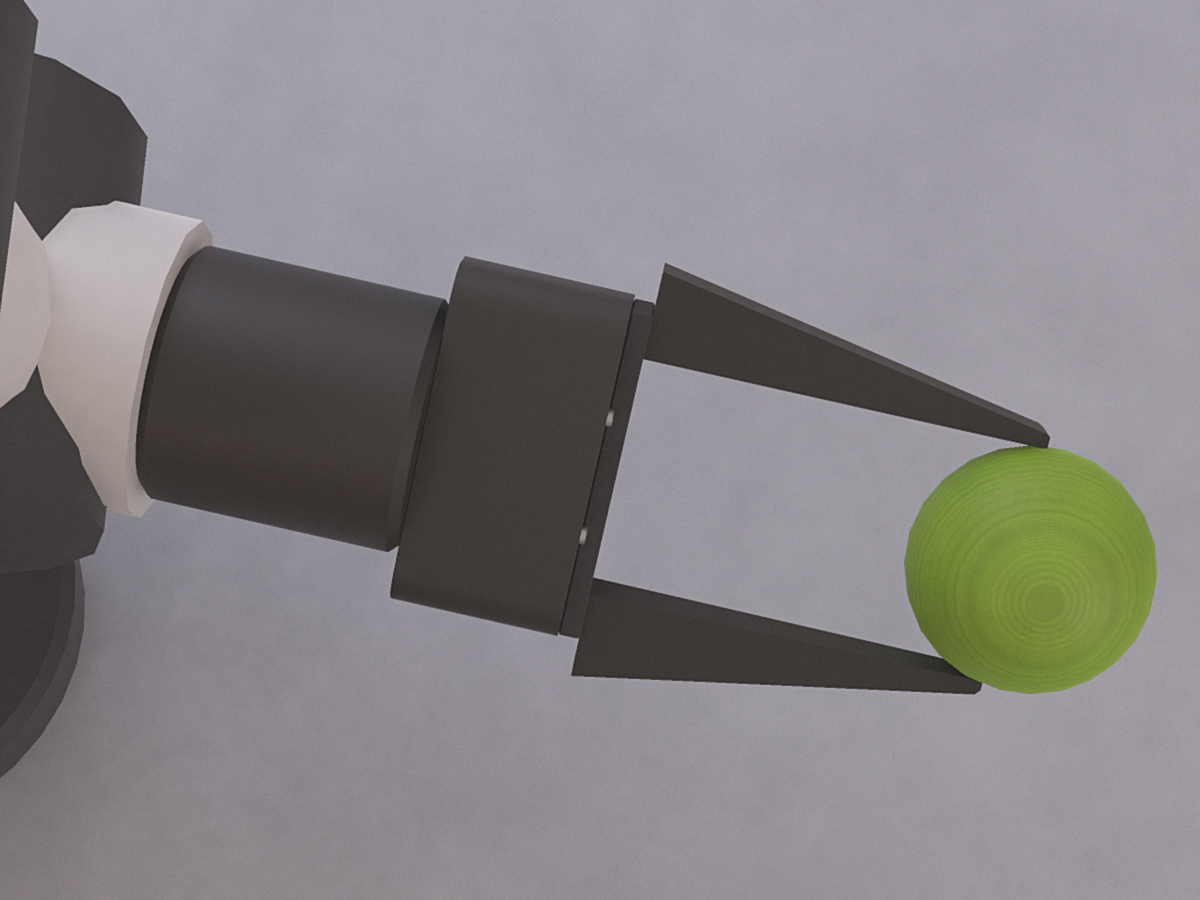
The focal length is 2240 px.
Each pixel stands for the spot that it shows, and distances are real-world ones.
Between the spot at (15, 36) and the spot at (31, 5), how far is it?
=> 360 mm
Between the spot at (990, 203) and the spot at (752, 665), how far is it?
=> 267 mm
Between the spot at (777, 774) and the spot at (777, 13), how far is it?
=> 287 mm
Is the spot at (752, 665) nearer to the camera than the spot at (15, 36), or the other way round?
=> The spot at (15, 36)
